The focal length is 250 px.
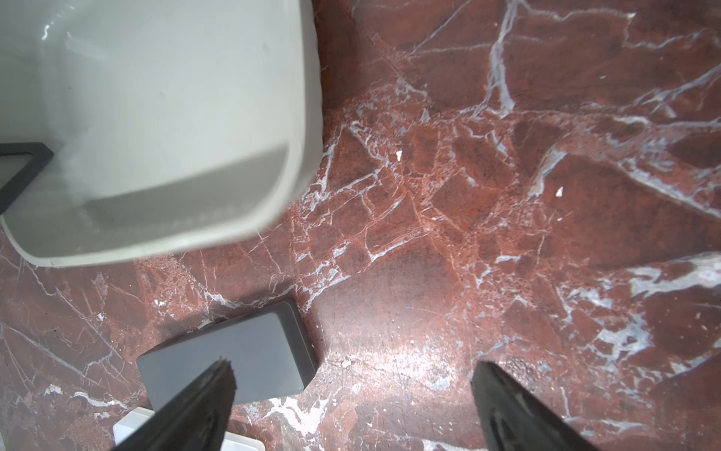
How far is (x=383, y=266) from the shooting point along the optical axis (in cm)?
19.8

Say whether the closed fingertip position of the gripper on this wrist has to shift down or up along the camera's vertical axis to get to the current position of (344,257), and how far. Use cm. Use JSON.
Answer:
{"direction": "up", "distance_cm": 2.7}

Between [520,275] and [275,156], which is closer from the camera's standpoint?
[520,275]

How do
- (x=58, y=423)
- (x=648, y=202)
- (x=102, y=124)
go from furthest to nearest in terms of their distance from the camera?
(x=58, y=423) > (x=102, y=124) > (x=648, y=202)

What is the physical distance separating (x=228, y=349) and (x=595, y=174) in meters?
0.294

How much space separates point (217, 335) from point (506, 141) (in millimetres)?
267

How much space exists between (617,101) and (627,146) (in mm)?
24

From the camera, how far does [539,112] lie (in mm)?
155

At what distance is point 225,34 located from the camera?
0.209 m

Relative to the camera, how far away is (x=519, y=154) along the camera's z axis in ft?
0.528

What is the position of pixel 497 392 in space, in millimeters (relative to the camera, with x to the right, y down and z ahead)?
(46, 49, 80)

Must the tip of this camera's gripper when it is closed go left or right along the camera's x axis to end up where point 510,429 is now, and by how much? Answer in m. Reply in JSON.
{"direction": "right", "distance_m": 0.046}

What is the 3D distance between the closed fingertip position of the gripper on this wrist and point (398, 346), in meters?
0.120

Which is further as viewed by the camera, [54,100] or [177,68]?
[54,100]

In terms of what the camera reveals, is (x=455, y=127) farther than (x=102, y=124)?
No

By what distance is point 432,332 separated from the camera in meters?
0.193

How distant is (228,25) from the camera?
0.207 metres

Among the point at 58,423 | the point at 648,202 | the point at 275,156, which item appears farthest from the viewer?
the point at 58,423

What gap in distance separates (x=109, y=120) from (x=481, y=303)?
1.267 ft

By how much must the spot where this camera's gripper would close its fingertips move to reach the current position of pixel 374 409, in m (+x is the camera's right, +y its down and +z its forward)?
(0.018, 0.096, 0.121)

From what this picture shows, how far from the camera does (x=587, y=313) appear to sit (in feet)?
0.527

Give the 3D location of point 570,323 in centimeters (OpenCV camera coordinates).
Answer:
(14.1, 5.8, 16.4)

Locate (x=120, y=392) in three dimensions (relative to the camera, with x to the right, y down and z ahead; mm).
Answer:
(-303, 201, 328)

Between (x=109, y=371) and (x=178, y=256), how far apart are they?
0.212 meters

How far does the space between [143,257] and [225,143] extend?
168mm

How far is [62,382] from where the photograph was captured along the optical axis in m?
0.369

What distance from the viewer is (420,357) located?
198mm
